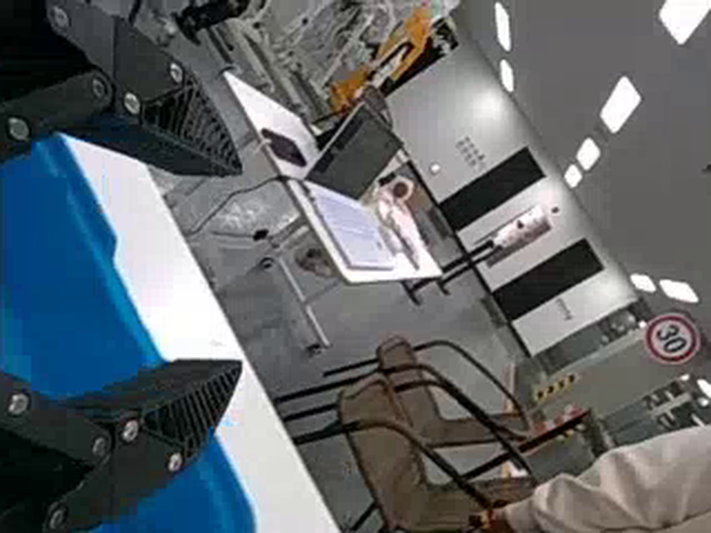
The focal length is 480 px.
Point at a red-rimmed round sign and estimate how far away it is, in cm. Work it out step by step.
Location: (672, 334)
Endpoints: (647, 338), (701, 338)
Apparent span = 701 - 647 = 54 px
Real span ≈ 45.6 cm
Distance from the camera = focal length * real span / apparent span = 480 * 45.6 / 54 = 405.3 cm
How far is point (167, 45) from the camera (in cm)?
269.4
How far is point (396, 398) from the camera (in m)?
1.64
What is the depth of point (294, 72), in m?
5.16
